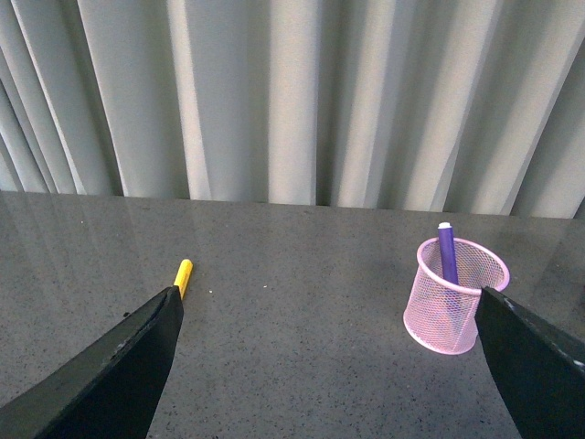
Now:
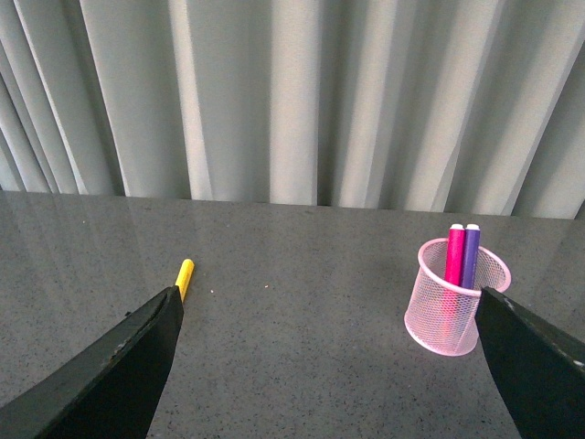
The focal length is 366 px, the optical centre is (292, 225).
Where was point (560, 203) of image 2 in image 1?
[559, 203]
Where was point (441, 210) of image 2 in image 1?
[439, 210]
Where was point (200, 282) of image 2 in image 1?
[199, 282]
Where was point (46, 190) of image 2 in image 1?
[44, 190]
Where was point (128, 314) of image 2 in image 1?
[127, 314]
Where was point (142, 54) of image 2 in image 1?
[140, 54]
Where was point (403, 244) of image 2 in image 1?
[402, 244]
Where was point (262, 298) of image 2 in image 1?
[261, 298]
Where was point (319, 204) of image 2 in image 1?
[318, 204]
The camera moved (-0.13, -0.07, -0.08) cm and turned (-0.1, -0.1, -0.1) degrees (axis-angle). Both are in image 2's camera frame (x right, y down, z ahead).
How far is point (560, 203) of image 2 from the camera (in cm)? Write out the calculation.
Same point in image 1: (559, 203)
Lens distortion: small
With the camera's turn undone = (559, 203) rotated by (0.1, 0.1, 0.1) degrees = (560, 203)
Parallax in x = 560 - 560 = 0 px, too small to triangulate
Depth ≈ 66.6 cm
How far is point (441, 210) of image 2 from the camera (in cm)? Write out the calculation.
Same point in image 1: (439, 210)
Lens distortion: small
With the camera's turn undone = (439, 210) rotated by (0.1, 0.1, 0.1) degrees = (440, 210)
Parallax in x = 440 - 441 = -1 px, too small to triangulate
Depth ≈ 66.6 cm
